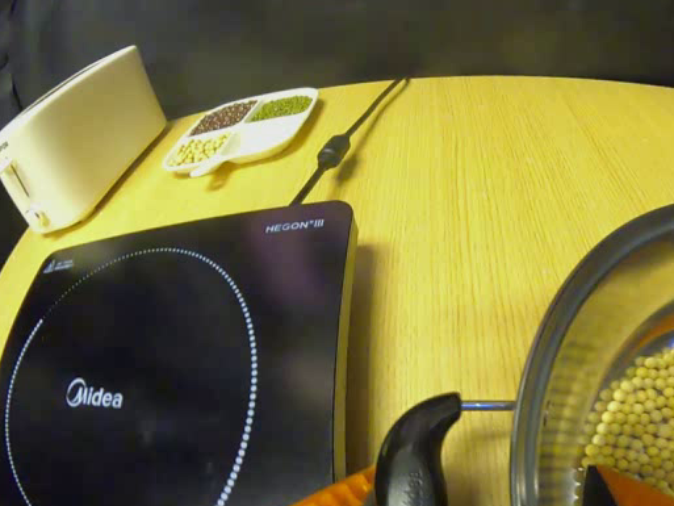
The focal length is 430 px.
closer to viewer the induction cooktop at 163,373 vs the wooden table at 467,188 ... the induction cooktop
the spot at pixel 372,347 range from camera ... 21 cm
farther object (the spot at pixel 509,208 | the spot at pixel 497,115) ... the spot at pixel 497,115
